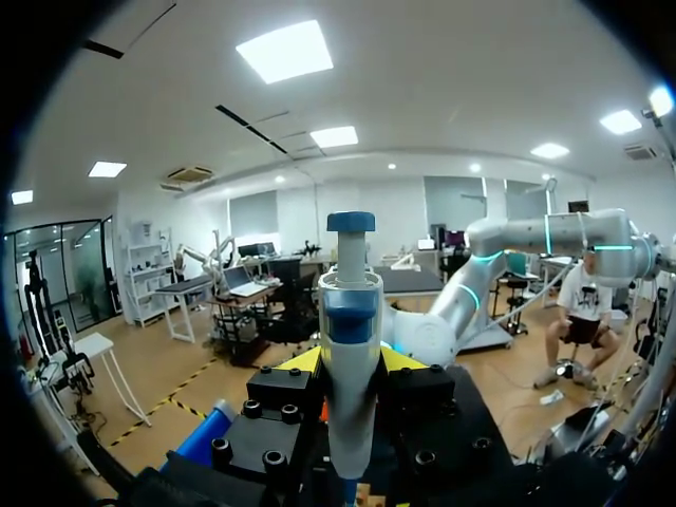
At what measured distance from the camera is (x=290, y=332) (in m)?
1.676

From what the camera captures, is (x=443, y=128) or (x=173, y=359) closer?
(x=173, y=359)

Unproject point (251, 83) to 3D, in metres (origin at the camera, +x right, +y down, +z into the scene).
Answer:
(-0.823, -1.531, 1.306)

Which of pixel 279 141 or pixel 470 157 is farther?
pixel 470 157

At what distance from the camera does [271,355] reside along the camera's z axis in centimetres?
223.1

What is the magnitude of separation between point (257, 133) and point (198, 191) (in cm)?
261.6

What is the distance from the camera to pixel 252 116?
1882 mm

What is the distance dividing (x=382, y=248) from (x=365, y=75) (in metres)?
4.064

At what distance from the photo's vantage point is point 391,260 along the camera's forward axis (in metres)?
3.718

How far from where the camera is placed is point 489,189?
4.777 metres

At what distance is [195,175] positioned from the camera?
10.384ft

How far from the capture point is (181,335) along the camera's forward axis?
242.8cm

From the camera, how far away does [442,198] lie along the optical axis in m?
4.981

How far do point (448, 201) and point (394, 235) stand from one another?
1.627 meters

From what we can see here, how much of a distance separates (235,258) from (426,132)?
10.995 feet

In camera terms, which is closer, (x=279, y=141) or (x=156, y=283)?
(x=279, y=141)

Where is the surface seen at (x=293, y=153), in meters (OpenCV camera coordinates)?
(-0.921, -1.827, 3.306)

